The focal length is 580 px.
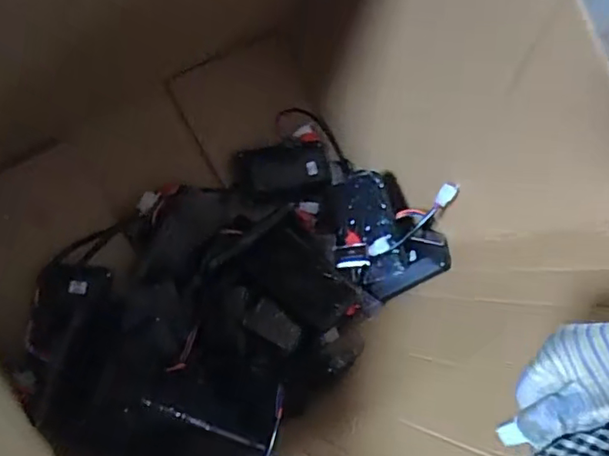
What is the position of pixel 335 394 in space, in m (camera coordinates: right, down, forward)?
(0.039, 0.211, 0.728)

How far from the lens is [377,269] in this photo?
2.827 feet

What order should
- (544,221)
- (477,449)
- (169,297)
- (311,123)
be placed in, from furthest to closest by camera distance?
(544,221)
(311,123)
(169,297)
(477,449)

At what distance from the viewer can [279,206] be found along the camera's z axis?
961 millimetres

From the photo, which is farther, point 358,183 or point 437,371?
point 358,183

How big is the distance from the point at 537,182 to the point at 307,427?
26.78 inches

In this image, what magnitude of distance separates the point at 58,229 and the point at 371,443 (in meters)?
0.559

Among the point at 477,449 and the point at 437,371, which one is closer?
the point at 477,449

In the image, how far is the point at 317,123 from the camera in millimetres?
1024

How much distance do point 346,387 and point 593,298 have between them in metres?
0.307

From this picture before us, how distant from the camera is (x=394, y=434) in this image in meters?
0.598

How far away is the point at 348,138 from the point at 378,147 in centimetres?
5.9

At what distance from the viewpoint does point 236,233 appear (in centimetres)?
89.0

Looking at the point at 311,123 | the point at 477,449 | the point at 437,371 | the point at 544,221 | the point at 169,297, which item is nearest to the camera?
the point at 477,449

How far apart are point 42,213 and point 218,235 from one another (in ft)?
0.849

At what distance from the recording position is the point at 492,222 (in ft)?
3.808

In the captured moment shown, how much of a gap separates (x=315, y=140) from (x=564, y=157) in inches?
18.22

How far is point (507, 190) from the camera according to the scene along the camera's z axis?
1114mm

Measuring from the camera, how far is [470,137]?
3.423 feet

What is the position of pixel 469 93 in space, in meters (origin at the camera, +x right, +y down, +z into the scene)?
(0.275, -0.225, 0.960)

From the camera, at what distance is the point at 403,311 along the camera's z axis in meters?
0.827

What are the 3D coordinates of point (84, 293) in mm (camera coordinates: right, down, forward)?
(-302, 90, 792)
